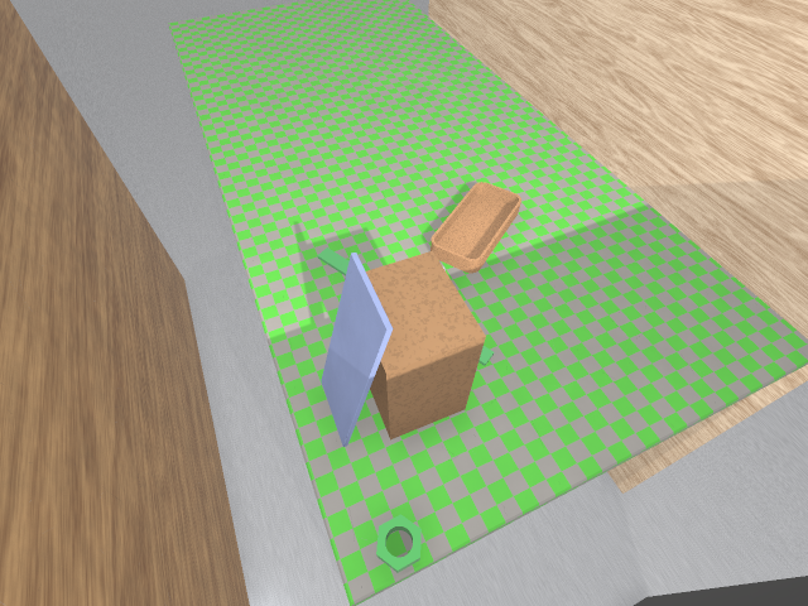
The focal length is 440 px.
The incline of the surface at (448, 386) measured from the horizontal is 90 degrees.
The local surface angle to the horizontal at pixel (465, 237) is 0 degrees.
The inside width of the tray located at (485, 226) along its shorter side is 2.7 inches.
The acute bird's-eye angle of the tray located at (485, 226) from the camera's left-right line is 58 degrees.
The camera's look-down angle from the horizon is 53 degrees.
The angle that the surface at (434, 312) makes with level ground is 0 degrees.
